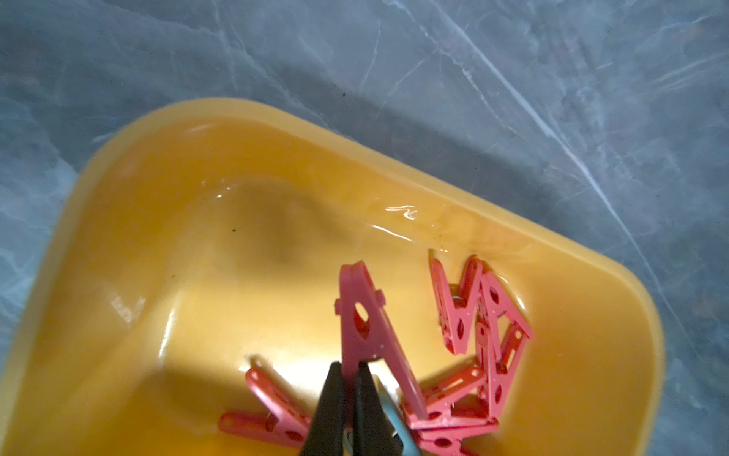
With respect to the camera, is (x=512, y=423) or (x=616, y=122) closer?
(x=512, y=423)

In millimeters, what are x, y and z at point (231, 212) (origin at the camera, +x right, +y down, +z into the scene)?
(-66, -8, 140)

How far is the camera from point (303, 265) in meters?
0.15

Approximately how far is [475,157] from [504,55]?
69 mm

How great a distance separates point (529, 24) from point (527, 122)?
0.206ft

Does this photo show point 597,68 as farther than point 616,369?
Yes

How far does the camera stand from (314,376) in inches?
5.95

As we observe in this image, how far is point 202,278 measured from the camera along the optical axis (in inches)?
5.45

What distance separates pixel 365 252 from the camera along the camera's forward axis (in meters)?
0.15

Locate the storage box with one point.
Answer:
(276, 118)

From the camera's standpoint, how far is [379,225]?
0.502 ft

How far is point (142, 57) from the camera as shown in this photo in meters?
0.13

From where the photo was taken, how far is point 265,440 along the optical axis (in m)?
0.14

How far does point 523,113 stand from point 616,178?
0.09 meters

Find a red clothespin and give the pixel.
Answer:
(367,315)

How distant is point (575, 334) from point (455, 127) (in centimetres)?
13.1

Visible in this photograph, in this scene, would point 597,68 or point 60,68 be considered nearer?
point 60,68

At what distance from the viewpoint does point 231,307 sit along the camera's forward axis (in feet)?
0.47

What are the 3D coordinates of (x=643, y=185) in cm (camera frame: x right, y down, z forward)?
(22.6, -3.2, 19.8)
